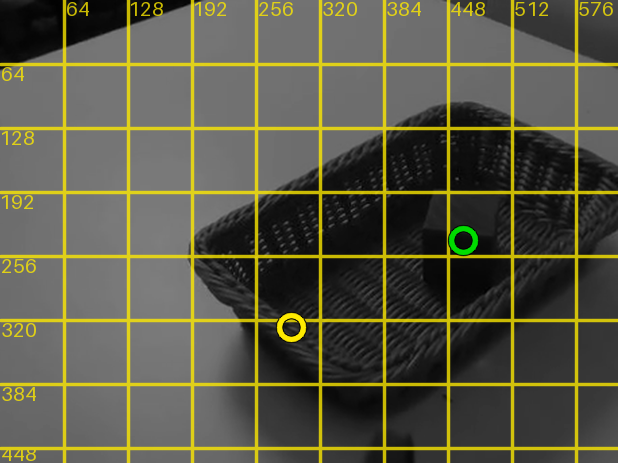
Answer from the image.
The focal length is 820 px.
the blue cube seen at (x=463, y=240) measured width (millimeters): 50
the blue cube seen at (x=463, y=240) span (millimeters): 73
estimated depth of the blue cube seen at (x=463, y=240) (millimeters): 572
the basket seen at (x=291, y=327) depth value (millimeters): 493
